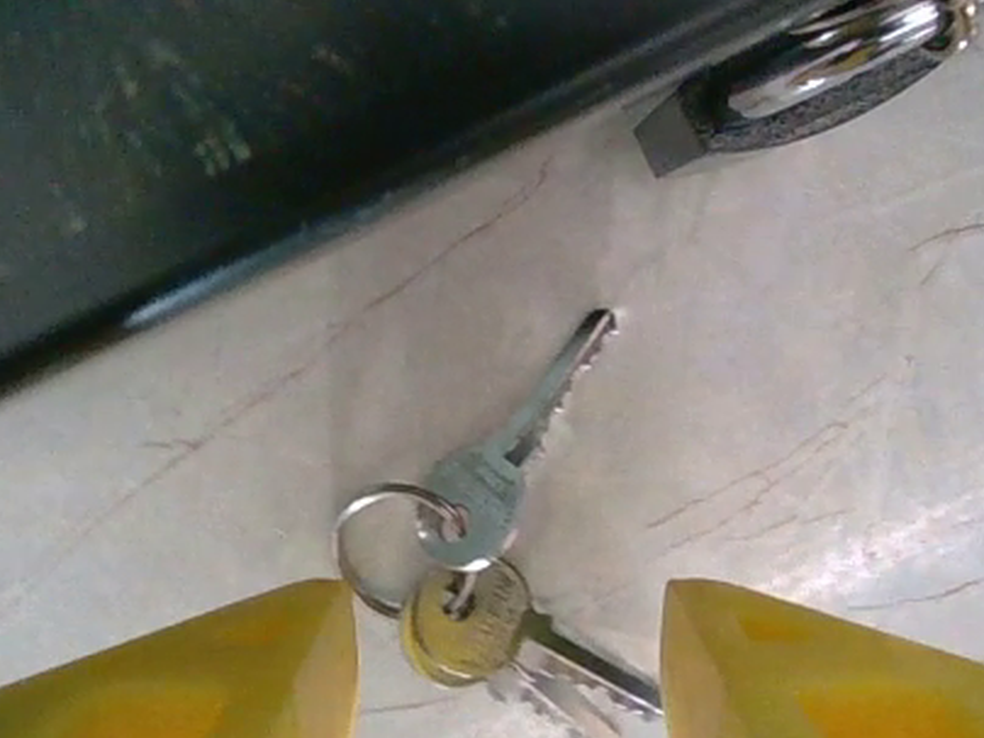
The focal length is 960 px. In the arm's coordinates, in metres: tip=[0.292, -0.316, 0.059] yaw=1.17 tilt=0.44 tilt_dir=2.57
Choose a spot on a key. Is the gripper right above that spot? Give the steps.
Key: pixel (481, 478)
Going straight down, the gripper lands at: (486, 523)
Gap right in the picture ≈ 0.000 m
Gap up in the picture ≈ 0.006 m
Picture right, in the arm's axes = (cos(yaw), sin(yaw)) = (cos(1.17), sin(1.17)) = (0.390, 0.921)
Picture up, in the arm's axes = (-sin(yaw), cos(yaw)) = (-0.921, 0.390)
Move = gap right × picture right + gap up × picture up = 0.000 × (0.390, 0.921) + 0.006 × (-0.921, 0.390) = (-0.006, 0.002) m
Target = tip + move = (0.292, -0.316) + (-0.006, 0.002) = (0.286, -0.314) m
Distance to move = √((-0.006)² + 0.002²) = 0.006 m
Lined up (within 0.02 m)? 0.006 < 0.02, so yes
